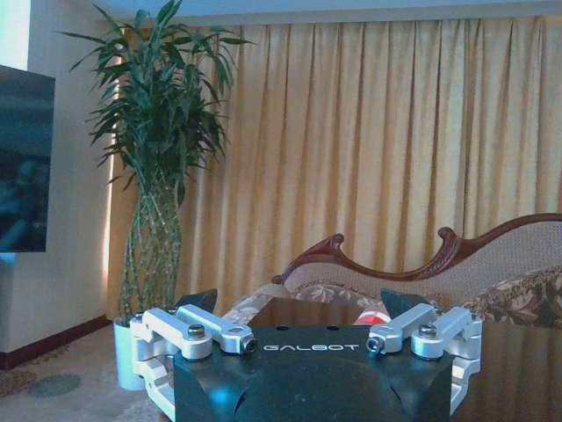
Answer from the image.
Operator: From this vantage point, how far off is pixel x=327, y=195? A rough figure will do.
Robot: ~8 ft
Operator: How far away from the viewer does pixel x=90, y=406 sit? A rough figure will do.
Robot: ~5 ft
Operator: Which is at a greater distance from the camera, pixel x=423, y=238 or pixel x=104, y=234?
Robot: pixel x=104, y=234
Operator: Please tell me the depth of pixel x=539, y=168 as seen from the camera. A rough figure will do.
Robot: ~7 ft
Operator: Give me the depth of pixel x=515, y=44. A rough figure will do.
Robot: ~7 ft
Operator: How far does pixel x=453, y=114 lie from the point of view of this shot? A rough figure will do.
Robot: ~7 ft
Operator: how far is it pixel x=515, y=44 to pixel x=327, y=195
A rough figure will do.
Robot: ~5 ft
